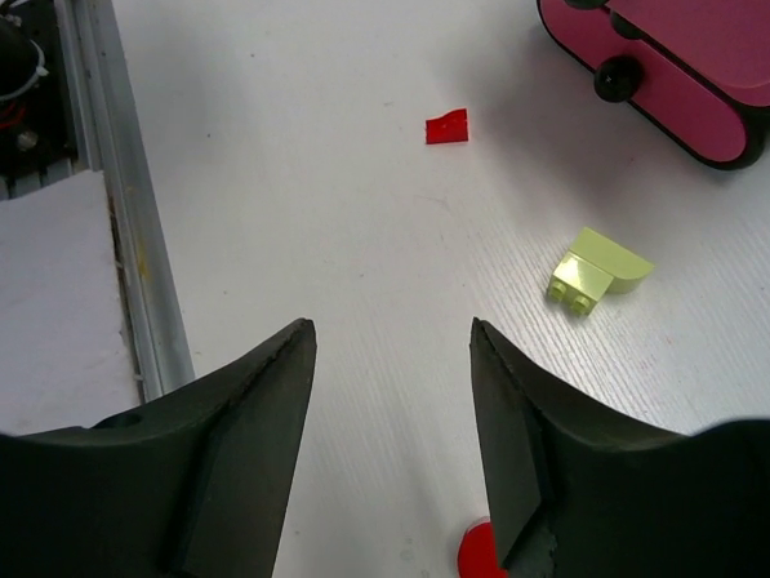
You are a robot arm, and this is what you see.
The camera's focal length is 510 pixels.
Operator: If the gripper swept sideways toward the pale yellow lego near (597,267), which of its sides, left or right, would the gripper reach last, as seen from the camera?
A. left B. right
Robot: B
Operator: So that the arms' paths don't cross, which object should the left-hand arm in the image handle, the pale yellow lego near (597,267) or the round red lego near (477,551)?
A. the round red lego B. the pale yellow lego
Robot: A
